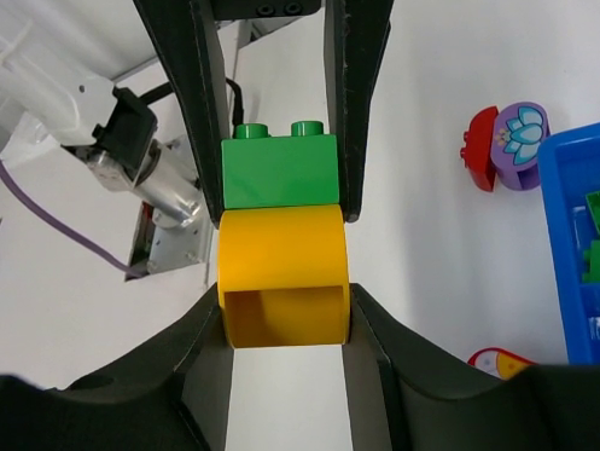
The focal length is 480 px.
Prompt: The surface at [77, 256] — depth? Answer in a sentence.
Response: The depth is 25.9 inches.

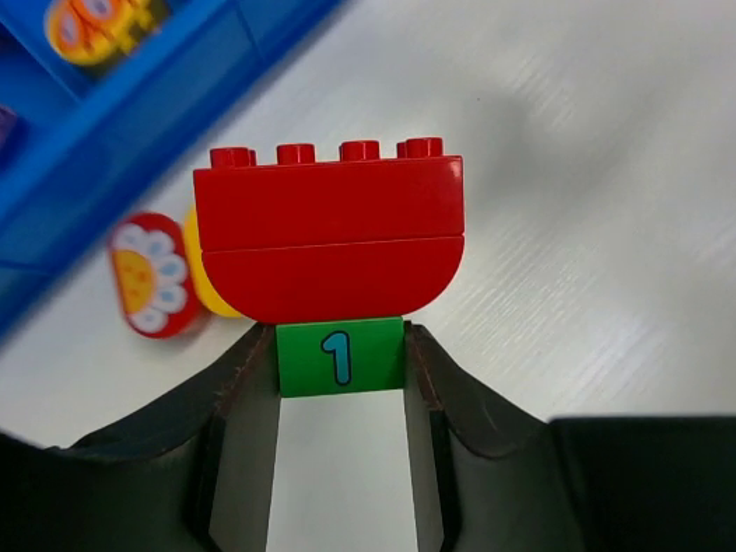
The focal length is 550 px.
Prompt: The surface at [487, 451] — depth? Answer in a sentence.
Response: The depth is 2.4 inches.

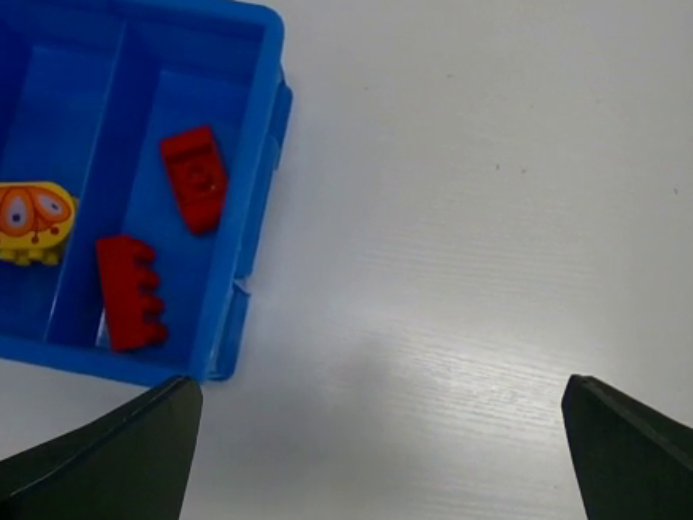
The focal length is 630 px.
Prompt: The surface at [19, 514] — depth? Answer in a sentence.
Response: The depth is 3.0 inches.

